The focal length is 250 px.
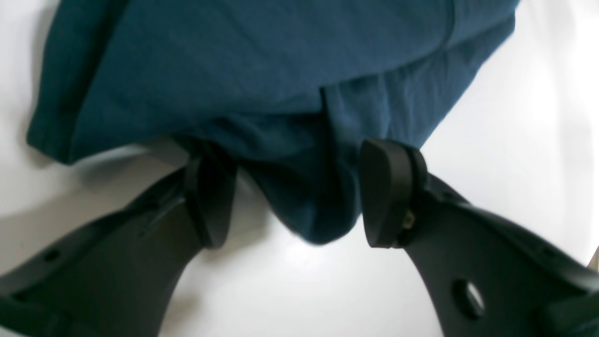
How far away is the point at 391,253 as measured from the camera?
0.529 feet

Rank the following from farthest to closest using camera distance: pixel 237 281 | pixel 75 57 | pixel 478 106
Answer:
pixel 478 106 → pixel 237 281 → pixel 75 57

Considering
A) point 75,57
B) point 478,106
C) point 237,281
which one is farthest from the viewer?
point 478,106

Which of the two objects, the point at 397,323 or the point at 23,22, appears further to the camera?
the point at 397,323

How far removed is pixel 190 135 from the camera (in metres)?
0.098

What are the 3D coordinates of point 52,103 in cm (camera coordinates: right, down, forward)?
(-9.0, -2.4, 8.9)

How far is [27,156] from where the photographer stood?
0.297ft

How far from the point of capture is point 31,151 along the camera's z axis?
9.1 cm

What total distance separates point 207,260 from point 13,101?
93mm

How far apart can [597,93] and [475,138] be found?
0.717 feet

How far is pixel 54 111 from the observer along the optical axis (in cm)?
8.9

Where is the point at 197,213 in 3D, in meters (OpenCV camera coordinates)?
(-0.034, 0.014, 0.082)

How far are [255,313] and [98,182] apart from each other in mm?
91

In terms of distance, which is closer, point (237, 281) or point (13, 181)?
point (13, 181)

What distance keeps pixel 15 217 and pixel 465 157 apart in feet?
0.869

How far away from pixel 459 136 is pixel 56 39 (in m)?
0.242

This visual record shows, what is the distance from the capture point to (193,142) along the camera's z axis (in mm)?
99

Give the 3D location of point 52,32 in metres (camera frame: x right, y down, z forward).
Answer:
(-0.090, -0.050, 0.089)

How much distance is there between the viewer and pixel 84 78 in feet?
0.275

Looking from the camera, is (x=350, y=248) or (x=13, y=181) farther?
(x=350, y=248)

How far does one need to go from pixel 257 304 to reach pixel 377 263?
0.076 m

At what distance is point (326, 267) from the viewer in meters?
0.141

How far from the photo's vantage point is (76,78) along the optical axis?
0.084 m
